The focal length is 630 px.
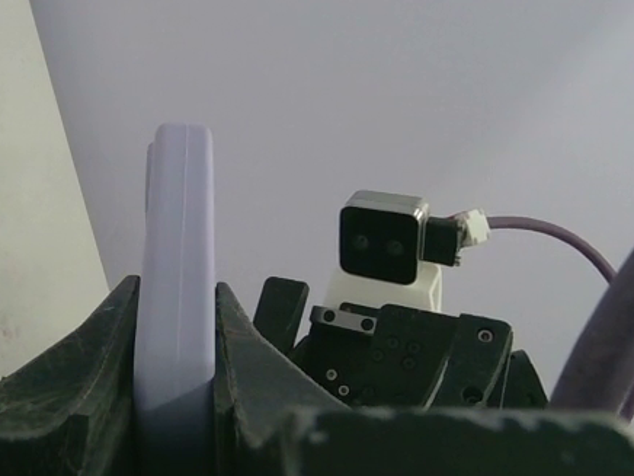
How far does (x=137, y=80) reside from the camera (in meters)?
0.786

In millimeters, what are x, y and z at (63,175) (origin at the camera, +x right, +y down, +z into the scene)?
(-301, -74, 706)

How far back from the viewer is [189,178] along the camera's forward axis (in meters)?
0.116

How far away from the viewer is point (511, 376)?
364mm

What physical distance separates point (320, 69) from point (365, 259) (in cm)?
49.8

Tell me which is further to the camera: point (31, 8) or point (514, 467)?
point (31, 8)

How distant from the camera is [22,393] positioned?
2.97 inches

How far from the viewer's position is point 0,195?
0.551 meters

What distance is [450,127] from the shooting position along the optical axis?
0.797 m

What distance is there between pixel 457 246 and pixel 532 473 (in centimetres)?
30.2

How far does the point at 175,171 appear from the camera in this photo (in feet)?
0.383

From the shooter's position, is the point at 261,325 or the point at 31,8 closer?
the point at 261,325

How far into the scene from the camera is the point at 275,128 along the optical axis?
794 millimetres

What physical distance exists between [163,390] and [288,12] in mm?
754

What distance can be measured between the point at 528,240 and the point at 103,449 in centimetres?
79.4

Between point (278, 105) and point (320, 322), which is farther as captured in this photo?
point (278, 105)

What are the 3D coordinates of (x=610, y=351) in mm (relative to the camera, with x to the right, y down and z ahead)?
(38, 15, 92)

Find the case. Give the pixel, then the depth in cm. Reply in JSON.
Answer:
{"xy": [176, 211], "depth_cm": 11.1}
